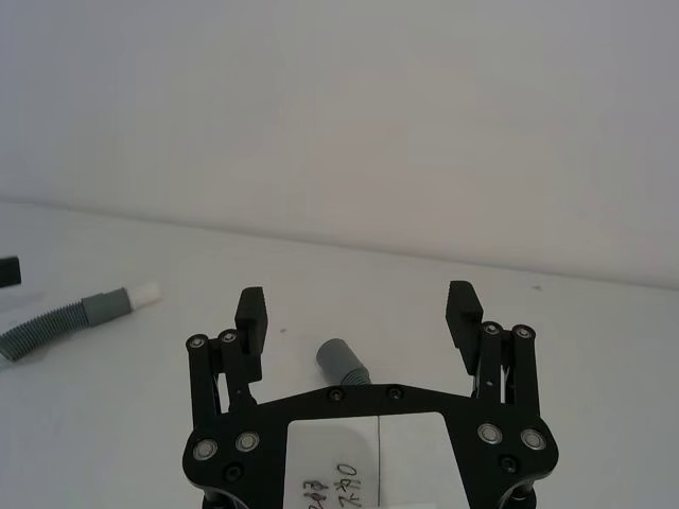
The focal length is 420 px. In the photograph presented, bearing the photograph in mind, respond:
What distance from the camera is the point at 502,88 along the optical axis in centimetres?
42.0

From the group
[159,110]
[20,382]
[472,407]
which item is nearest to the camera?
[472,407]

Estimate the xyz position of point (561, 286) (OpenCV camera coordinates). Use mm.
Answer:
(265, 39, 499)

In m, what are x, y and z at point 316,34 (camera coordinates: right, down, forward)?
(-0.025, -0.220, 0.414)

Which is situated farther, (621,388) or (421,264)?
(421,264)

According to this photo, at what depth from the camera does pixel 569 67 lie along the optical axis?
1.320ft

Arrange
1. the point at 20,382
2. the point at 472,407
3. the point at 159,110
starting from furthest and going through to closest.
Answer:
the point at 159,110 > the point at 20,382 > the point at 472,407

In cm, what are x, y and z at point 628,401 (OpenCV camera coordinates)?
(25.5, 13.1, 36.7)

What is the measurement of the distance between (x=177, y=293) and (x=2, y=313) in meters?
0.169

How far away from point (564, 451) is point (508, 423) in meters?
0.270

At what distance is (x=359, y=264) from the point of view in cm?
51.5

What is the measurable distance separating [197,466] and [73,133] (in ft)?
1.793

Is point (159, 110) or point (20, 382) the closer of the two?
point (20, 382)

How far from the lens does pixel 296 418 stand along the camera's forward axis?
0.380 feet

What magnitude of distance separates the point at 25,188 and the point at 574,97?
694 millimetres

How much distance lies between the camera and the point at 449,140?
45.6cm

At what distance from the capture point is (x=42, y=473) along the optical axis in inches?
11.51

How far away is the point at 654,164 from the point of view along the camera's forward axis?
1.456 feet

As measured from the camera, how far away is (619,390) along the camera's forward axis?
375mm

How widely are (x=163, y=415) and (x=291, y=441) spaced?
0.269 metres

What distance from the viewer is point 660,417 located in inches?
13.97

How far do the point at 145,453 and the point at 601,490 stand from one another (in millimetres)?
333
